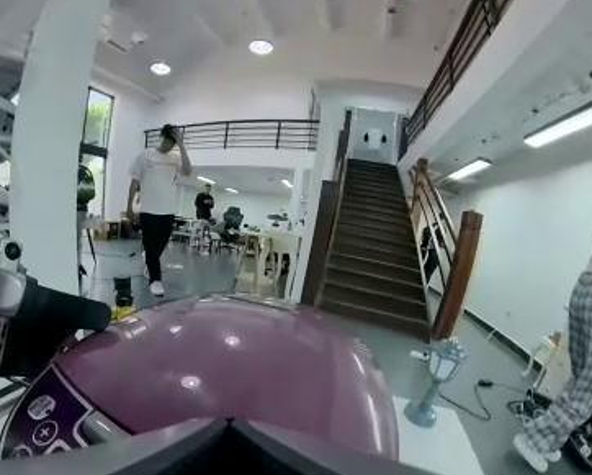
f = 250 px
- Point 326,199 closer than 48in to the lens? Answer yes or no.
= No.
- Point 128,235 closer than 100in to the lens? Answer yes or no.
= No.
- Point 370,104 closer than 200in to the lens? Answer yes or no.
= No.
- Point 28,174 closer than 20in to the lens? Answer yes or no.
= No.
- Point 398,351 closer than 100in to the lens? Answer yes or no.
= Yes.
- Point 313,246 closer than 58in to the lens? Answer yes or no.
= No.
